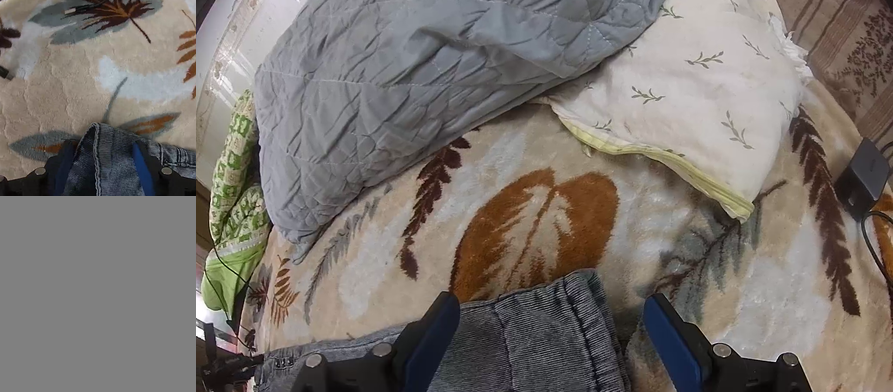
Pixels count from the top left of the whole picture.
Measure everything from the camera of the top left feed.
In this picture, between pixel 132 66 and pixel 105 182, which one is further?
pixel 132 66

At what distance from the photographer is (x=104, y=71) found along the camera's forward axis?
0.137 m

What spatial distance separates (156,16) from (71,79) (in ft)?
0.465

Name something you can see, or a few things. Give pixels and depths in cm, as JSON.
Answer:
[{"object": "leafy blanket", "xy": [65, 91], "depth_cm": 13.0}, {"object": "pants", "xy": [114, 182], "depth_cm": 10.2}, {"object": "cream leaf-print blanket", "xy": [79, 86], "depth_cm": 13.2}]

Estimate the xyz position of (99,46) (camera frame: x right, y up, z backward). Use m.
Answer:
(0.001, 0.054, -0.143)

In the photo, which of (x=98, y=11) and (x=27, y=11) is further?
(x=98, y=11)

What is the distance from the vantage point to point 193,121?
13.2 cm

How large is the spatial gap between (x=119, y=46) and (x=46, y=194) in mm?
145

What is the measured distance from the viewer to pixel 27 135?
0.385ft

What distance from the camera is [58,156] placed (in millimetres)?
86

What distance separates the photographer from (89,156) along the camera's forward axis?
4.42 inches

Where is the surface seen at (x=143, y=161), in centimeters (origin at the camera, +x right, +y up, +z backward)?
(2.9, -4.1, -8.3)

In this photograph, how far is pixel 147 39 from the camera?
5.94 inches

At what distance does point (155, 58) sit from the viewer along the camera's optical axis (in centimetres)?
14.5

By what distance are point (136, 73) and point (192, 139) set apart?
9.5 centimetres

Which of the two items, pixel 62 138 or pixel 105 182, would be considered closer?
pixel 105 182

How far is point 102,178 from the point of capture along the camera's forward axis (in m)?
0.097

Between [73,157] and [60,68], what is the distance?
0.274ft
